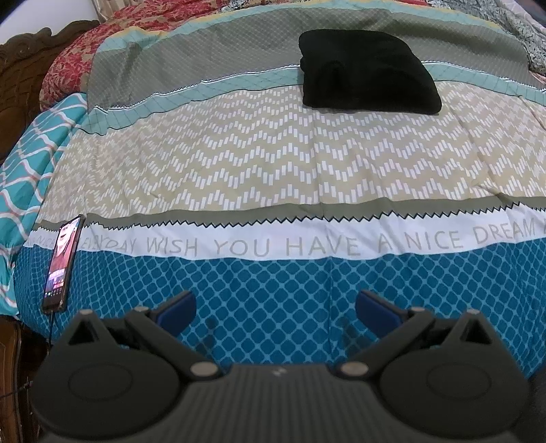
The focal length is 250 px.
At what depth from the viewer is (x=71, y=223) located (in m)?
0.32

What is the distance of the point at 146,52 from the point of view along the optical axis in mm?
516

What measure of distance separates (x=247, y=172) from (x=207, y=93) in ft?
0.87

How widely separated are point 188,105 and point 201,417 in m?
0.50

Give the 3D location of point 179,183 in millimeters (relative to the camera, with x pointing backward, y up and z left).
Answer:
(-297, 61, 127)

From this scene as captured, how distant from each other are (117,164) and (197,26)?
475 mm

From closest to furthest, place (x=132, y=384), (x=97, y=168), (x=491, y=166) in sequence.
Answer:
(x=132, y=384) → (x=491, y=166) → (x=97, y=168)

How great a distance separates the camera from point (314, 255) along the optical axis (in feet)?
0.73

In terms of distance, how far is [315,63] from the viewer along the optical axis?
28.3 centimetres

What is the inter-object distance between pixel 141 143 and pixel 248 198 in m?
0.28

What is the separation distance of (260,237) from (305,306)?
0.08 metres

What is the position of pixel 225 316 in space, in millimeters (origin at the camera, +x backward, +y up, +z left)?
(-202, -72, 47)

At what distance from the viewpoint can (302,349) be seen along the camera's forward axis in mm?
178

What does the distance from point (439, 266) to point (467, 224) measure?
0.06 meters

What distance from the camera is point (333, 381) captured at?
54 millimetres

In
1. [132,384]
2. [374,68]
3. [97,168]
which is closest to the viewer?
[132,384]

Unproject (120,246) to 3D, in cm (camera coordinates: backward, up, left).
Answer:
(-26.0, -1.8, 19.2)

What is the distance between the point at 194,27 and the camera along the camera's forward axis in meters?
0.51

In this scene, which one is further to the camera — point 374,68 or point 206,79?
point 206,79

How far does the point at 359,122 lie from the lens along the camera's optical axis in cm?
30.8

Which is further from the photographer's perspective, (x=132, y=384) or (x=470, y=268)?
(x=470, y=268)

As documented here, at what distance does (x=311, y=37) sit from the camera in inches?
12.78

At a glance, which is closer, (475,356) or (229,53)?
(475,356)
